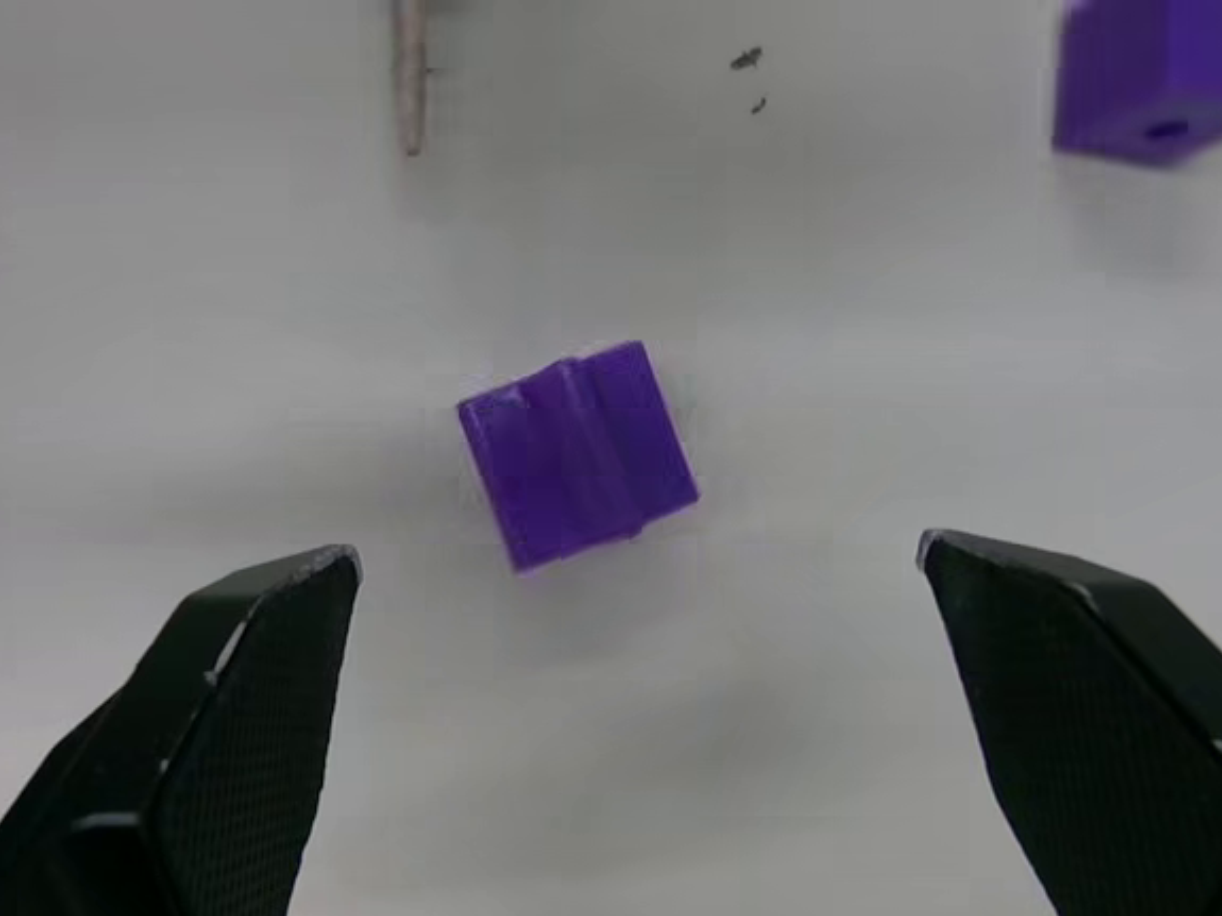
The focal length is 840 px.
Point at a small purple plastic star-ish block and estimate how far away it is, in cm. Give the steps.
Location: (576, 455)
Edge pixels: (487, 488), (669, 423)
Size in the image = sqrt((669 - 487)^2 + (488 - 423)^2) = 193 px
Physical size ≈ 3.1 cm
Distance = focal length * physical size / size in the image = 840 * 3.1 / 193 = 13.5 cm
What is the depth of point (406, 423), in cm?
14.6
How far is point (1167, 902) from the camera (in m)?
0.063
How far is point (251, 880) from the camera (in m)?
0.069
